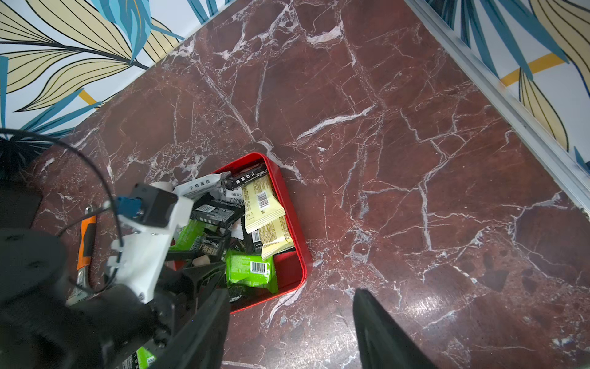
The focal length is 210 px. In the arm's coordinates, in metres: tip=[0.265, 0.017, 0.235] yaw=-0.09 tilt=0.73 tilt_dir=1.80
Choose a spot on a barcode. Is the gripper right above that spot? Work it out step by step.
Barcode: at (257, 267)
Spot straight below the gripper: (331, 253)
Gap right in the image ≈ -0.102 m
Gap up in the image ≈ -0.017 m
Image right, in the arm's axes = (cos(yaw), sin(yaw)) = (cos(-0.09), sin(-0.09)) = (0.996, -0.090)
Image up, in the arm's axes = (-sin(yaw), cos(yaw)) = (0.090, 0.996)
Move = gap right * image right + gap up * image up = -0.102 * (0.996, -0.090) + (-0.017) * (0.090, 0.996) = (-0.103, -0.008) m
Goal = tip + move = (0.265, 0.017) + (-0.103, -0.008) = (0.162, 0.009) m
Length of the move = sqrt((-0.103)^2 + (-0.008)^2) = 0.103 m
Lined up (within 0.02 m)? 0.103 >= 0.02, so no
